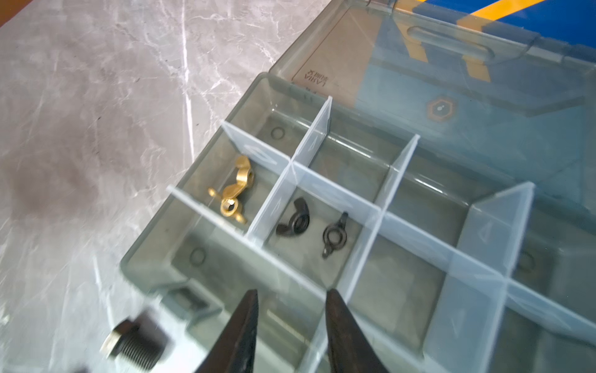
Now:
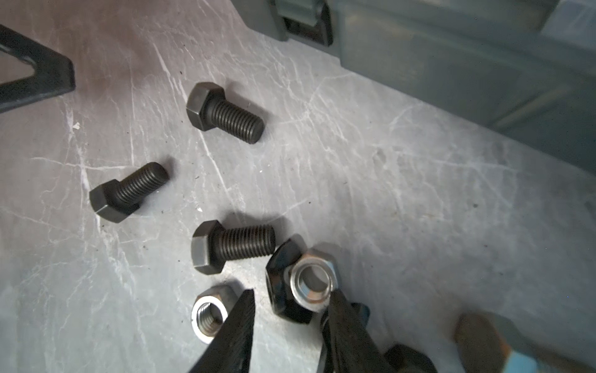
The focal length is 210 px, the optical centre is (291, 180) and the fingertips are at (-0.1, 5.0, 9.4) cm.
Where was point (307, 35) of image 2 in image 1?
[182, 309]
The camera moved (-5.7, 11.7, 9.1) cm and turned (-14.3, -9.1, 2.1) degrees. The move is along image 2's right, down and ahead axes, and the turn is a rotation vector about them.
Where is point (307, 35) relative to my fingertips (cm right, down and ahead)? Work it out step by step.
Same point in image 1: (182, 309)
Lens distortion: small, but non-square pixels can throw off triangulation
Depth ≈ 10.7 cm
Right of the camera ≈ 0.8 cm
Down from the camera ≈ -7.0 cm
From the fingertips = (right, down, depth) - fingertips = (0.8, -7.0, 10.7) - (-0.1, 5.0, 9.4) = (0.9, -12.0, 1.3) cm
Between the fingers? no
